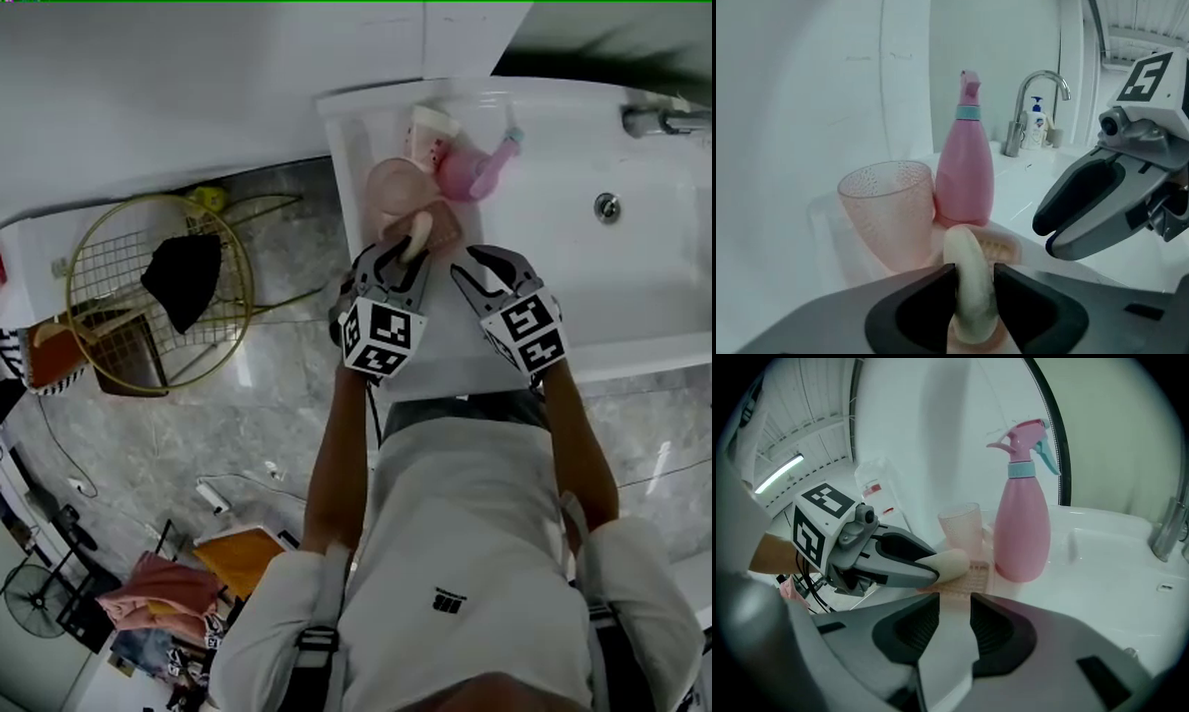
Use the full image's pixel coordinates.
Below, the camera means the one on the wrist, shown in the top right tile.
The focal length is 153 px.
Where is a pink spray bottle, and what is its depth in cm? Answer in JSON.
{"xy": [964, 169], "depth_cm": 16.5}
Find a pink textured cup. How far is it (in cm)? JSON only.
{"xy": [887, 204], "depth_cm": 9.1}
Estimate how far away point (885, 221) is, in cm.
9.4
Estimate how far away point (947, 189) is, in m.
0.173
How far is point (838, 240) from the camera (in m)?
0.139
